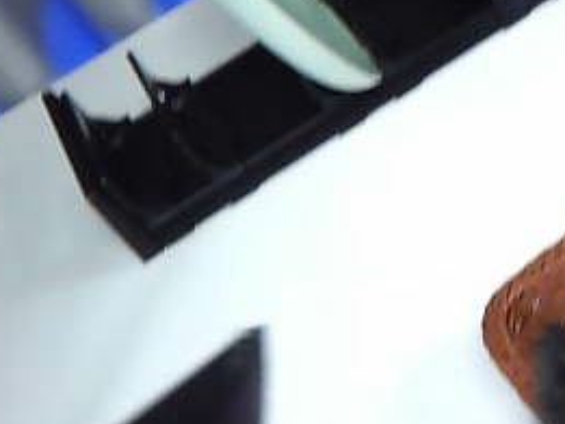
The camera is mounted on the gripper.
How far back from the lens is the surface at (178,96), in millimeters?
738 millimeters

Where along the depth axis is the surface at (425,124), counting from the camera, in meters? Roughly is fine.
0.69 meters

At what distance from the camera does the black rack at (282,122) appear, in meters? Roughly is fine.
0.71 meters

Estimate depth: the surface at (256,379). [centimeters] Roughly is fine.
12 centimeters

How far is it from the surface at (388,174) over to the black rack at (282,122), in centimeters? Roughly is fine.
9 centimeters

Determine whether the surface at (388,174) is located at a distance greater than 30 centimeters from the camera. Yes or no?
Yes

